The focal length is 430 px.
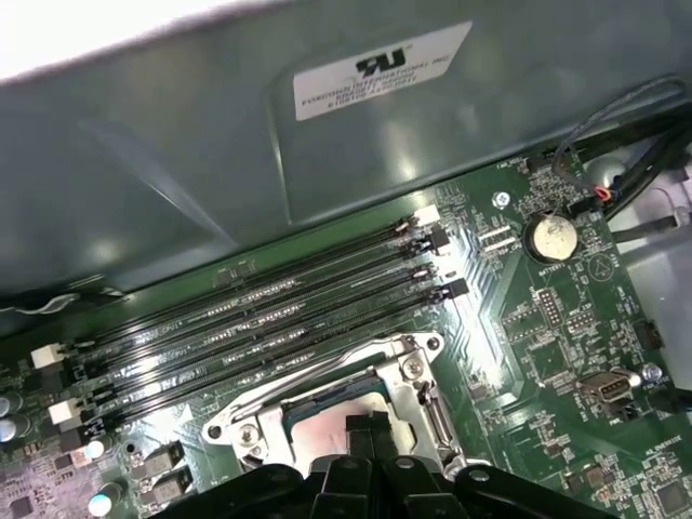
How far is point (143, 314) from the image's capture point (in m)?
0.17

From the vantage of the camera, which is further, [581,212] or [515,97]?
[581,212]

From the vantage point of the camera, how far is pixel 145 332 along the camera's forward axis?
0.17 meters

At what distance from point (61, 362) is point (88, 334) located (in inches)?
0.68

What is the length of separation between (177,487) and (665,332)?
227 millimetres

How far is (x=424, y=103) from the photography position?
0.306 ft

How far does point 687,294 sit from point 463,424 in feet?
0.43

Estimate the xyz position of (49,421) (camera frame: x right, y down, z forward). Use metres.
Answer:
(-0.113, 0.060, 0.162)

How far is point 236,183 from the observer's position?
101 mm

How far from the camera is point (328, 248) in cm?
17.8

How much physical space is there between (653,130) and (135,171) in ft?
0.80

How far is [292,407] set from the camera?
0.547ft

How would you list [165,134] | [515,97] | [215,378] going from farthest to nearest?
[215,378], [515,97], [165,134]

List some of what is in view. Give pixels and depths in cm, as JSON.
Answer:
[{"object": "chip", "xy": [325, 433], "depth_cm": 16.5}, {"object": "round coin battery", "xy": [550, 235], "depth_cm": 18.3}]

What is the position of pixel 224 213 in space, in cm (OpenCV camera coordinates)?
(-3.4, -1.4, 12.2)

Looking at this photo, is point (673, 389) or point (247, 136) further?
point (673, 389)

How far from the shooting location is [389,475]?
107mm

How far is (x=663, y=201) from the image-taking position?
0.21 m
